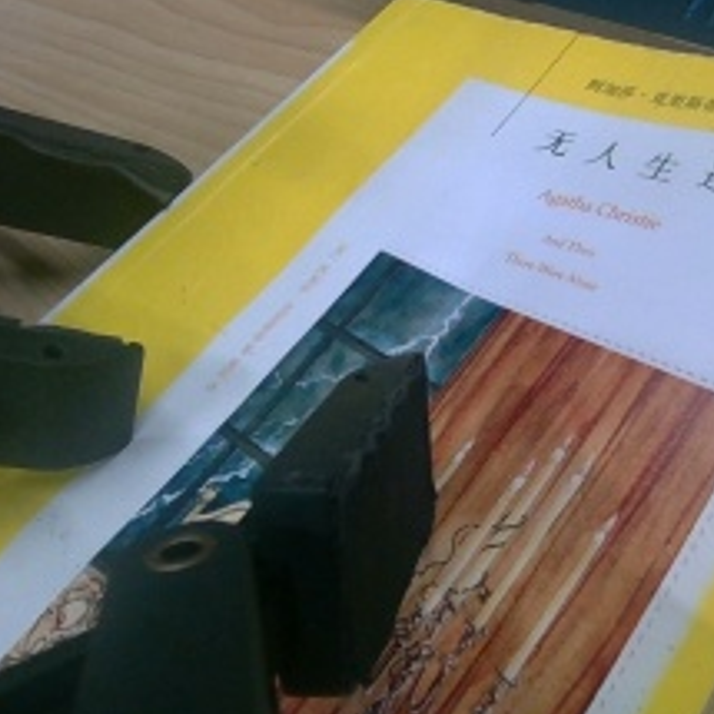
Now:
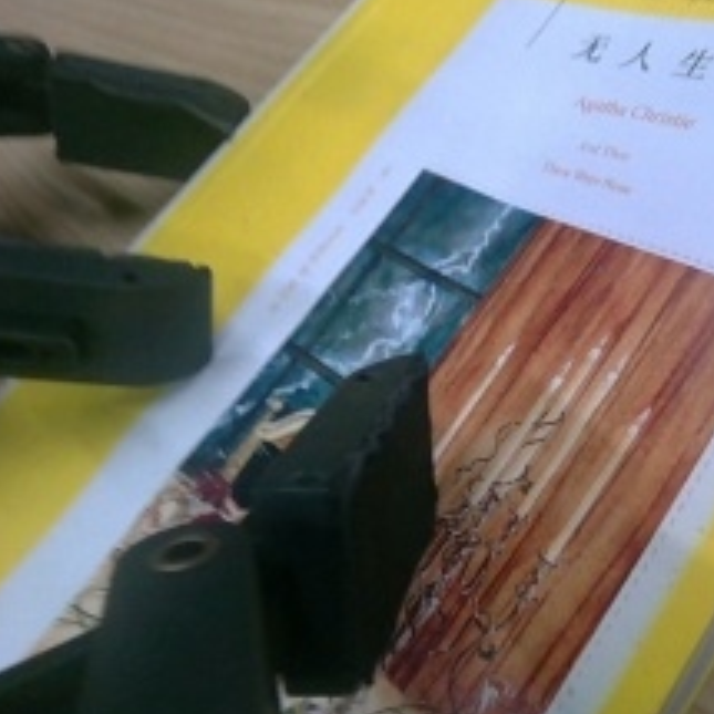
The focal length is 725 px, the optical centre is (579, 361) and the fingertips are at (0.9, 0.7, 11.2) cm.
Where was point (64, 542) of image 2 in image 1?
out of view
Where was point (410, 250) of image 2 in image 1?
[363, 334]
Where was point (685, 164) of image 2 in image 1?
[652, 265]
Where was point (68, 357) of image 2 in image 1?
out of view
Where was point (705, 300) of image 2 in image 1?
[673, 405]
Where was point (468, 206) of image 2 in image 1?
[427, 292]
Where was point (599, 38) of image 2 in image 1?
[564, 133]
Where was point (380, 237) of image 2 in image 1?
[332, 318]
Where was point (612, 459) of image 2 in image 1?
[577, 568]
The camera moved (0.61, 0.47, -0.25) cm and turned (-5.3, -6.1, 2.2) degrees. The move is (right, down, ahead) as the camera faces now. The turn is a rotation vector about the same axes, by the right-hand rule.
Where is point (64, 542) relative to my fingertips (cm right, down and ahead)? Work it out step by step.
Match in image 1: out of view, so can't triangulate
Depth: about 12.4 cm
Right of the camera = (x - centre x) * depth / focal length = (64 - 579) * 12.4 / 725 = -8.8 cm
Down from the camera = (y - centre y) * depth / focal length = (542 - 361) * 12.4 / 725 = 3.1 cm
Offset = (right, down, depth) - fingertips = (-8.8, 3.1, 12.4) - (0.9, 0.7, 11.2) = (-9.7, 2.4, 1.2) cm
Between the fingers? no
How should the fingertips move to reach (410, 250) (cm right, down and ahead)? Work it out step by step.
Match in image 1: (363, 334)
Lens distortion: small
Corrected for the turn = (363, 334) rotated by (5.3, 6.1, -2.2) degrees = (441, 275)
Parallax in x = 441 - 410 = 31 px
Pixels from centre = 441 - 579 = -138 px
Depth = (focal length * move right - pixels from centre * move ahead) / parallax = (725 * 0.61 - (-138) * (-0.25)) / 31 = (442.25 - 34.5) / 31 = 407.75 / 31 = 13.2 cm
Right of the camera = (x - centre x) * depth / focal length = (410 - 579) * 13.2 / 725 = -3.1 cm
Down from the camera = (y - centre y) * depth / focal length = (250 - 361) * 13.2 / 725 = -2.0 cm
Offset = (right, down, depth) - fingertips = (-3.1, -2.0, 13.2) - (0.9, 0.7, 11.2) = (-4.0, -2.7, 2.0) cm
Between the fingers? no
